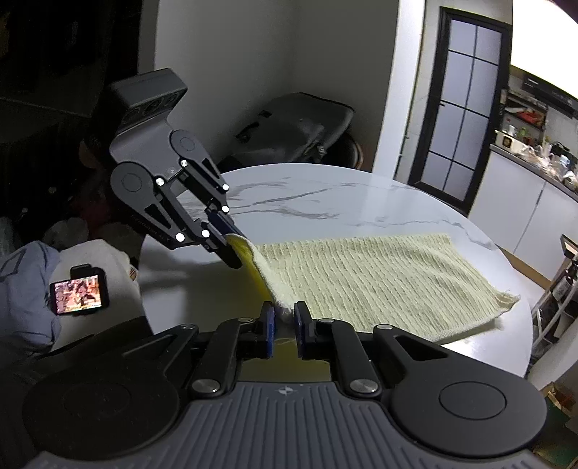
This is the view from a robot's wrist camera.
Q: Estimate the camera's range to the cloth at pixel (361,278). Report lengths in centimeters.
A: Around 23.0 cm.
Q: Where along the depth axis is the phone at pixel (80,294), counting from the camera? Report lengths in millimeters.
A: It's 426 mm away.
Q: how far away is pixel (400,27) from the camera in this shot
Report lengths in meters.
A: That's 0.608 m.
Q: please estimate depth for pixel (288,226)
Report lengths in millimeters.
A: Roughly 327 mm.
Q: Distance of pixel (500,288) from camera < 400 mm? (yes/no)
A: yes
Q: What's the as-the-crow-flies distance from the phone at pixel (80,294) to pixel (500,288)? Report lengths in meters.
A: Around 0.733 m.
